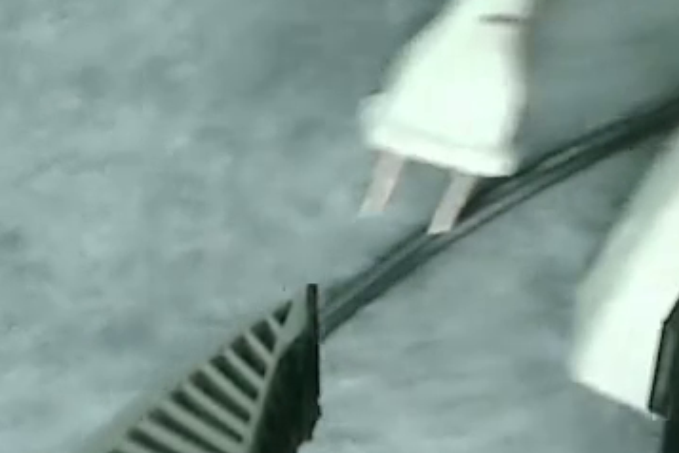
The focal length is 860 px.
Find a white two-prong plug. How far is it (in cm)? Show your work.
Pixel: (447, 105)
Edges: (397, 60), (523, 80)
Apparent size = √((523 − 397)² + (80 − 60)²) = 128 px
Real size ≈ 2.1 cm
Depth = focal length × real size ÷ apparent size = 860 × 2.1 ÷ 128 = 14.1 cm
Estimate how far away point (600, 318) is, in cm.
15.4
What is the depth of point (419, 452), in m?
0.188
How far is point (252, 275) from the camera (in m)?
0.162
